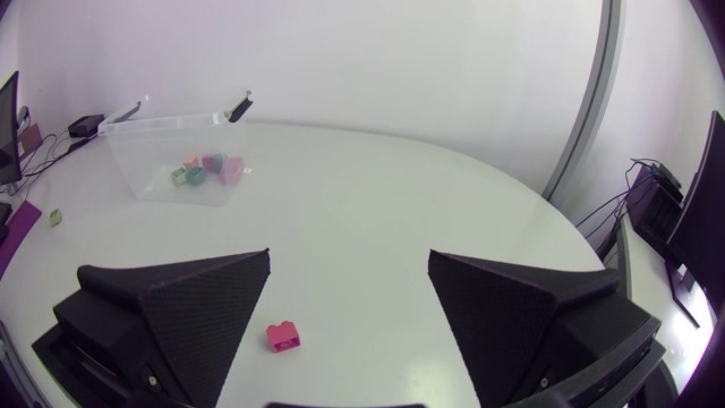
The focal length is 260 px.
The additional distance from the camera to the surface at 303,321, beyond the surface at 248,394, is 8.6 centimetres.
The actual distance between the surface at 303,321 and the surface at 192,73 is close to 79.4 centimetres.
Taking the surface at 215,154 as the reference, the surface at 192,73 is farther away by 29.4 centimetres.
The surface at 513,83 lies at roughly 60.4 centimetres from the camera.
